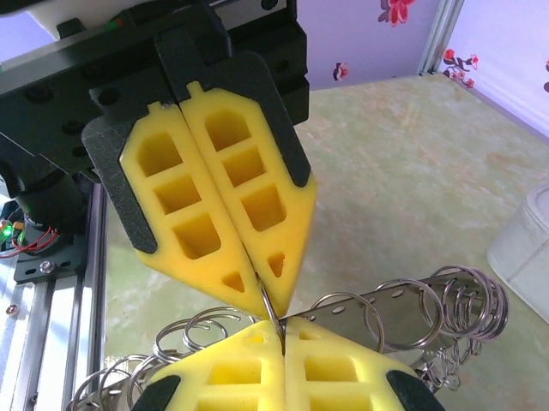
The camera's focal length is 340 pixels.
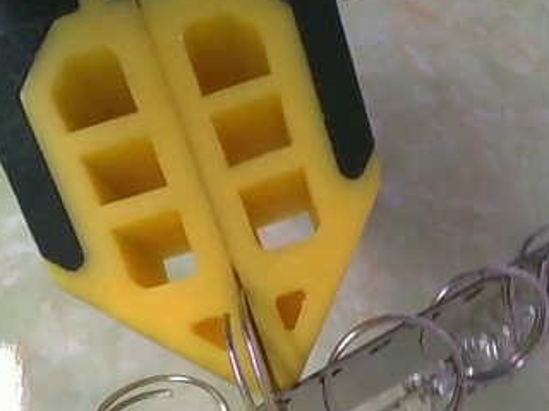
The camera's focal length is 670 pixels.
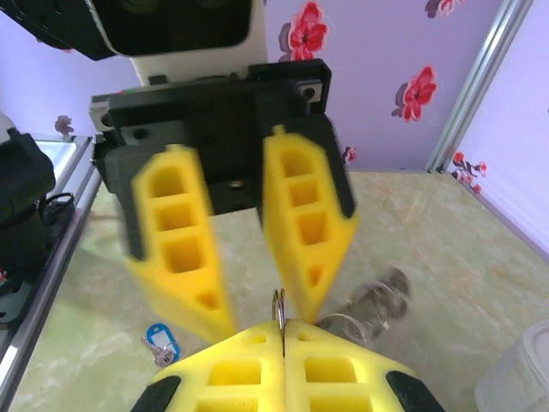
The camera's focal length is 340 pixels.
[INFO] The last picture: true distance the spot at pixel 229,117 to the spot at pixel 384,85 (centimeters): 64
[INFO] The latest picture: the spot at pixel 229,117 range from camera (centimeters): 13
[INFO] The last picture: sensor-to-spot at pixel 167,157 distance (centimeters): 11
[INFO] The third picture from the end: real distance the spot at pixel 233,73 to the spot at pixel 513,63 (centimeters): 74
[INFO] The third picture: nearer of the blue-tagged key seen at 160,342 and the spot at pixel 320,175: spot at pixel 320,175
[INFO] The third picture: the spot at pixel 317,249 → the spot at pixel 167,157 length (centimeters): 6
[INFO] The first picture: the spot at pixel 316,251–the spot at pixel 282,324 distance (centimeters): 32
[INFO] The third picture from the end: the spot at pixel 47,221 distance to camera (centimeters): 39
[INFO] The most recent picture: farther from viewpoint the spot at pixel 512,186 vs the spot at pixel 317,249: spot at pixel 512,186
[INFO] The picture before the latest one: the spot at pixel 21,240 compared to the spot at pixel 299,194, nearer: spot at pixel 299,194
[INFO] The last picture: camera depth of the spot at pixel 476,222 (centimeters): 60
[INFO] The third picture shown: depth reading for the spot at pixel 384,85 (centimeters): 69
